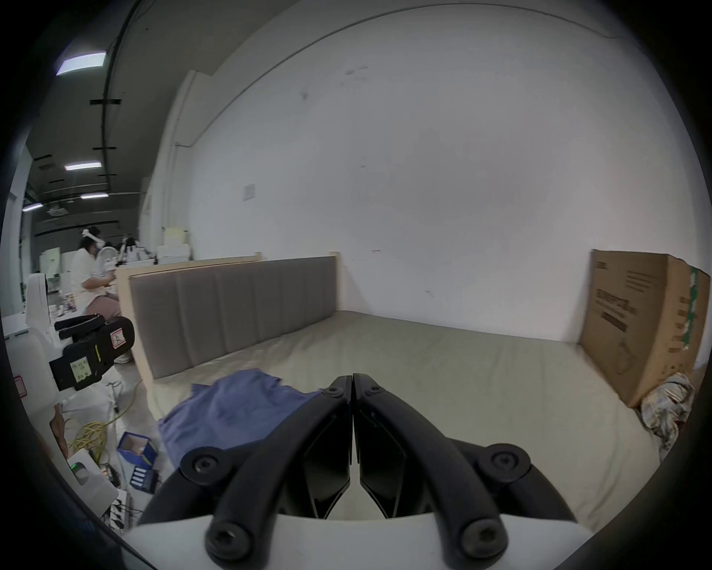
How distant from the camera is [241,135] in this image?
185.7cm

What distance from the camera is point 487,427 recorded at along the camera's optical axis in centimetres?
37.1

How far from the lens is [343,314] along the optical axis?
130.4 cm

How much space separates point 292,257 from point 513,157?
1.624 m

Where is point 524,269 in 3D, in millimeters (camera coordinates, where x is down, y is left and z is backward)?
(-78, -838, -832)

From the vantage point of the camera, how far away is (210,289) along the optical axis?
0.656 m

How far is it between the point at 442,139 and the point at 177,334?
150.6cm

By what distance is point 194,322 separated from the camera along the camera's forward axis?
600 millimetres

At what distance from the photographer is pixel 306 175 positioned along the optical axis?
4.690 feet

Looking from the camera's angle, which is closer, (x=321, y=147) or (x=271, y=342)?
(x=271, y=342)

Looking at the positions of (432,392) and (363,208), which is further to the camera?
(363,208)

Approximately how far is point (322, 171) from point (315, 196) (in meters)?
0.191

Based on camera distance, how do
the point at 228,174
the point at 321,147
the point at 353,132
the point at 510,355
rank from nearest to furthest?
the point at 510,355 < the point at 353,132 < the point at 321,147 < the point at 228,174

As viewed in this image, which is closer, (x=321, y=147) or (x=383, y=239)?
(x=383, y=239)

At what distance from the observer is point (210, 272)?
0.654 metres

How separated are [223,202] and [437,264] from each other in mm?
2498

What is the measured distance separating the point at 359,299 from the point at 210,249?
2.410m

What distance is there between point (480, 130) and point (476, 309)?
0.972m

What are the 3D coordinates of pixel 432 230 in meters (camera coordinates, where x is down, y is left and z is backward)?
(-0.293, -0.409, -1.054)

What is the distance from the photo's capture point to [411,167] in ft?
3.428

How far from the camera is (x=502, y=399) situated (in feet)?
1.499

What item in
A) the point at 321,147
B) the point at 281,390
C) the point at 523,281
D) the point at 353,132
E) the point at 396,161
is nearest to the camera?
the point at 281,390

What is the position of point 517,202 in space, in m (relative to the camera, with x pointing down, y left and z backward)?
(-0.411, -0.802, -0.793)
